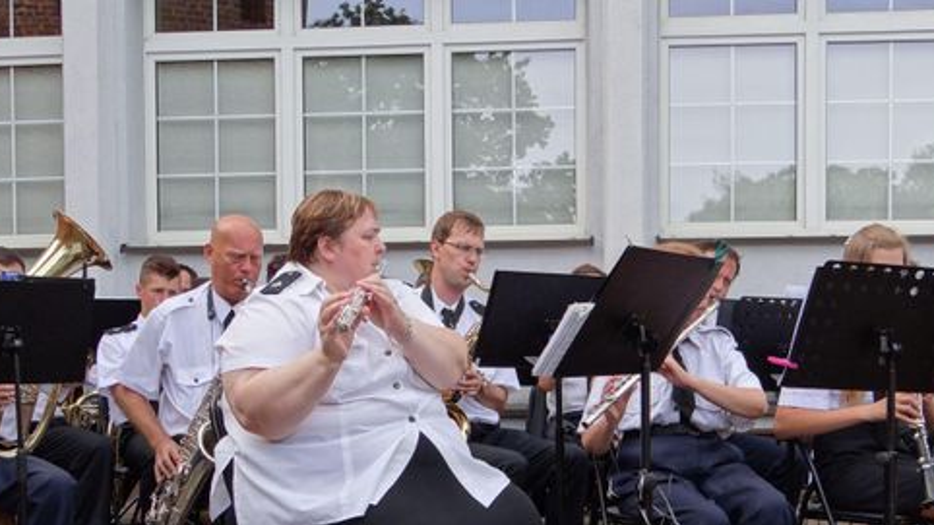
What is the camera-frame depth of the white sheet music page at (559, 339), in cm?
435.5
